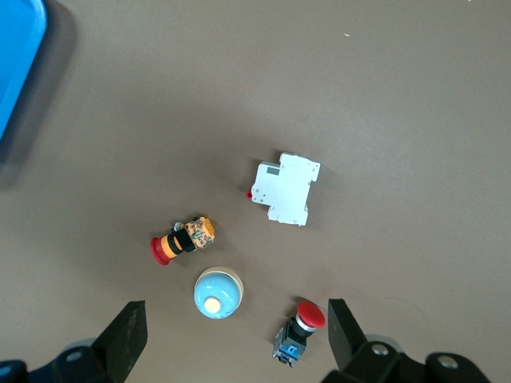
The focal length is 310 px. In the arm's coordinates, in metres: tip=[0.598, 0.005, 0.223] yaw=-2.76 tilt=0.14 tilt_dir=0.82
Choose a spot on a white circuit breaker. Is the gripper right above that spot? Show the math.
White circuit breaker: at (287, 189)
Going straight down, the gripper lands at: (267, 215)
Error right in the picture ≈ 0.022 m
Error up in the picture ≈ 0.031 m
Picture right, in the arm's axes = (cos(yaw), sin(yaw)) = (cos(-2.76), sin(-2.76)) = (-0.928, -0.372)
Picture up, in the arm's axes = (-sin(yaw), cos(yaw)) = (0.372, -0.928)
Move = error right × picture right + error up × picture up = 0.022 × (-0.928, -0.372) + 0.031 × (0.372, -0.928) = (-0.009, -0.037) m
Target = tip + move = (0.598, 0.005) + (-0.009, -0.037) = (0.589, -0.032) m
Distance to move = √((-0.009)² + (-0.037)²) = 0.038 m
Lined up (within 0.02 m)? 0.038 ≥ 0.02, so no
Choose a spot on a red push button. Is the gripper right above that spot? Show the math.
Red push button: at (299, 329)
Going straight down, the gripper lands at: (267, 215)
Error right in the picture ≈ 0.039 m
Error up in the picture ≈ -0.143 m
Picture right, in the arm's axes = (cos(yaw), sin(yaw)) = (cos(-2.76), sin(-2.76)) = (-0.928, -0.372)
Picture up, in the arm's axes = (-sin(yaw), cos(yaw)) = (0.372, -0.928)
Move = error right × picture right + error up × picture up = 0.039 × (-0.928, -0.372) + (-0.143) × (0.372, -0.928) = (-0.089, 0.118) m
Target = tip + move = (0.598, 0.005) + (-0.089, 0.118) = (0.509, 0.123) m
Distance to move = √((-0.089)² + 0.118²) = 0.148 m
Lined up (within 0.02 m)? 0.148 ≥ 0.02, so no
